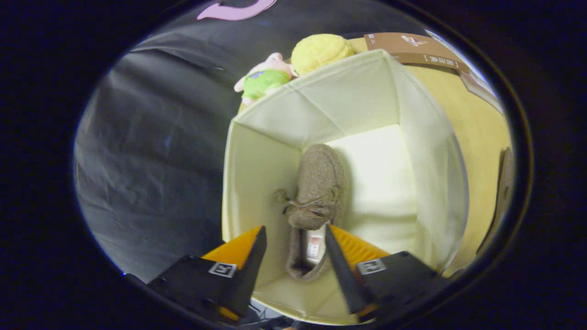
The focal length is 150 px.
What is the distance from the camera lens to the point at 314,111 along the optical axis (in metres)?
0.17

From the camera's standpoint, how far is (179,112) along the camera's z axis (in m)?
0.59

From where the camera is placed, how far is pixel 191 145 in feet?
2.30

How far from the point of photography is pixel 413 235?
146 mm

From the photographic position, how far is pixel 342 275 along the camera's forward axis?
6.9 centimetres

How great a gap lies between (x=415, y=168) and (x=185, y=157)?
947mm

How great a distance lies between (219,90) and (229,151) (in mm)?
849

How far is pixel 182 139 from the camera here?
0.65 m

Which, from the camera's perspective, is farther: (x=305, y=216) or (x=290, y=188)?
(x=290, y=188)

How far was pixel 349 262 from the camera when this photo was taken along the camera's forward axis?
0.248ft

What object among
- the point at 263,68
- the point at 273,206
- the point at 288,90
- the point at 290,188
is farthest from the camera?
the point at 263,68

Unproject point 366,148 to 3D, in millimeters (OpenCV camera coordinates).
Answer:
(111, -41, 220)

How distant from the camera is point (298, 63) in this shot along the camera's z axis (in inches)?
10.74

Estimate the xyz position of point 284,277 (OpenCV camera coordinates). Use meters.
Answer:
(-0.020, 0.191, 0.177)

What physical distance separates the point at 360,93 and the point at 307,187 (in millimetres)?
152

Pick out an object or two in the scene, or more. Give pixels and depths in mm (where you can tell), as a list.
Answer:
- brown shoe [316,193]: 191 mm
- brown carton [413,48]
- open cream storage box [257,169]: 195 mm
- yellow counter [477,137]

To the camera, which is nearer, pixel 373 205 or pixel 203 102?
pixel 373 205

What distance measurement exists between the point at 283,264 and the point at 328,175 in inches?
6.70
